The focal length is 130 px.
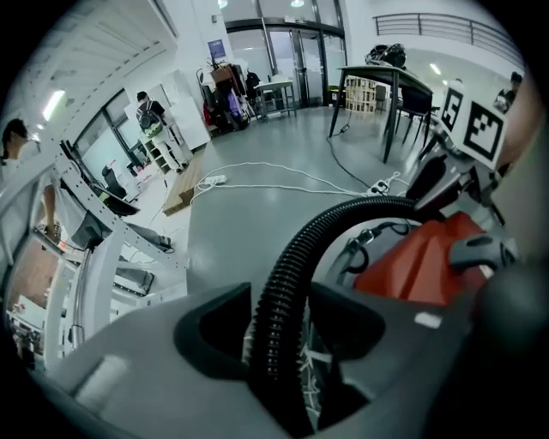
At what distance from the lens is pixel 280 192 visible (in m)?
0.781

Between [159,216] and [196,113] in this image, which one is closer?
[159,216]

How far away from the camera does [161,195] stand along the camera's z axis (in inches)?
72.44

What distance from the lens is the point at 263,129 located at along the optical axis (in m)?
1.941

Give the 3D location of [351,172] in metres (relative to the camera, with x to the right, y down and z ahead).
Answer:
(0.516, -0.314, 0.799)

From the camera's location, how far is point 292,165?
962mm

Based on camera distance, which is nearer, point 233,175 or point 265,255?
point 265,255

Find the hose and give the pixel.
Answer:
[286,257]

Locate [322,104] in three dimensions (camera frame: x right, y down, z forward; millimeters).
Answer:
(1365, -3472, 3038)

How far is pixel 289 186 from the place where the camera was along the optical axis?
2.641 feet

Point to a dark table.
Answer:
[385,81]

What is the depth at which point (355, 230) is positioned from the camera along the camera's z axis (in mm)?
532

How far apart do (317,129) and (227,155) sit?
1.225m

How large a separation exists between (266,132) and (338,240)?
192.0 cm

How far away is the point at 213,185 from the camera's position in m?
0.939

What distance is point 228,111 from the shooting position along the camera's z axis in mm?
2053

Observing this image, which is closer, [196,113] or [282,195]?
[282,195]

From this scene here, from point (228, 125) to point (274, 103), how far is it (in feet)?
4.496

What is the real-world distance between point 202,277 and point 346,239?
2.213 ft
